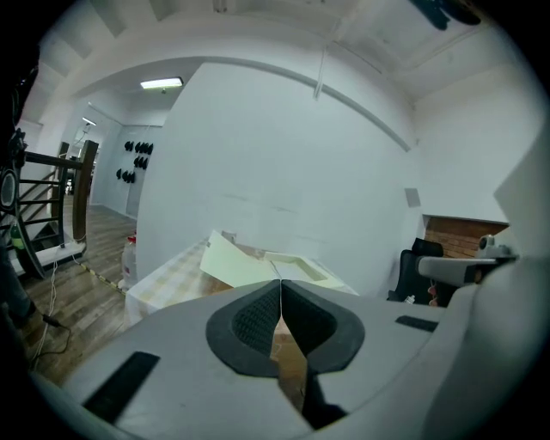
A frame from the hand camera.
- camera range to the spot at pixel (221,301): 7.3 centimetres.
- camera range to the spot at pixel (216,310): 6.2 centimetres.
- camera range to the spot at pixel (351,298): 6.5 centimetres.
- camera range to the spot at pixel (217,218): 76.0 centimetres.
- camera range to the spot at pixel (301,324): 7.8 centimetres.
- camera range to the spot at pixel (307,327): 7.2 centimetres.
